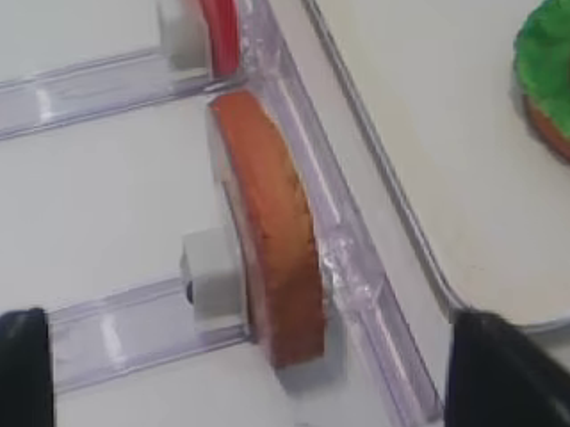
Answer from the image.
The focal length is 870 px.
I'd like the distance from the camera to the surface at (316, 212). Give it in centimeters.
37.2
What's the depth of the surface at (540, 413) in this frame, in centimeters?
9.2
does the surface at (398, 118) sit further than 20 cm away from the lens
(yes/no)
Yes
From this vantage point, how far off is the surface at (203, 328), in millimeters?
334
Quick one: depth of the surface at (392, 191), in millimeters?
377
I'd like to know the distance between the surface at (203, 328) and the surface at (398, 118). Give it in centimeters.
13.7
